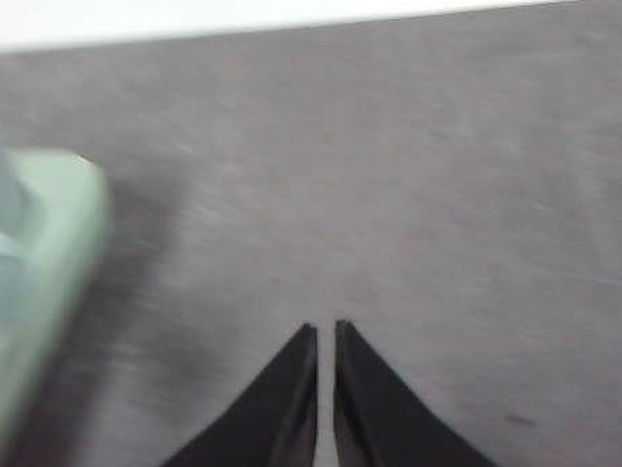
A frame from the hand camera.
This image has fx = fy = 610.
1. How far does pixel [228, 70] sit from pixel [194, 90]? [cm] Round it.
5 cm
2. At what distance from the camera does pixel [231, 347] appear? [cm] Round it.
30 cm
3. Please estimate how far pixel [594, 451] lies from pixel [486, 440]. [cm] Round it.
4 cm
